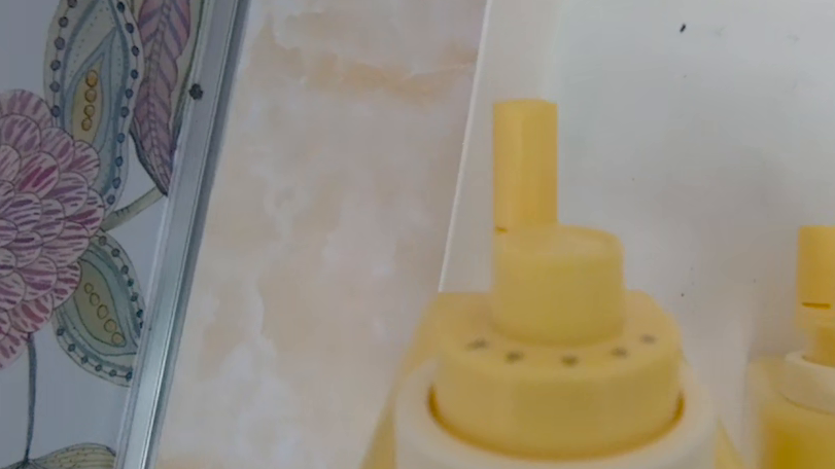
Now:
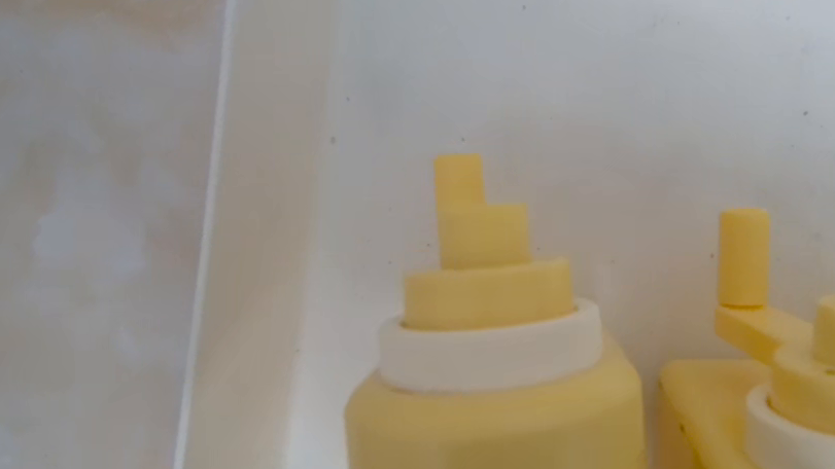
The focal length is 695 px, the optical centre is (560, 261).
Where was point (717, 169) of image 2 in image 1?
out of view
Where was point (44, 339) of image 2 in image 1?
[323, 322]
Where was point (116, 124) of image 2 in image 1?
[383, 167]
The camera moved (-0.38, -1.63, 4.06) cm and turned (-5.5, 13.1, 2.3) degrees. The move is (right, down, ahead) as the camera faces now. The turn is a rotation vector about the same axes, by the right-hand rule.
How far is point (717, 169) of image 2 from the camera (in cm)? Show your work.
In image 1: out of view, so can't triangulate
Depth ≈ 17.1 cm
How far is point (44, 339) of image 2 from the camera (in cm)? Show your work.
In image 1: (323, 322)
Lens distortion: small
Without the rotation = (323, 322) rotated by (5.5, -13.1, -2.3) degrees = (130, 272)
Disparity in x = 130 - 44 = 86 px
Pixels from centre = 130 - 560 = -430 px
Depth = (focal length * move right - pixels from centre * move ahead) / disparity = (695 * (-0.38) - (-430) * 4.06) / 86 = (-264.1 - (-1745.8)) / 86 = 1481.7 / 86 = 17.2 cm
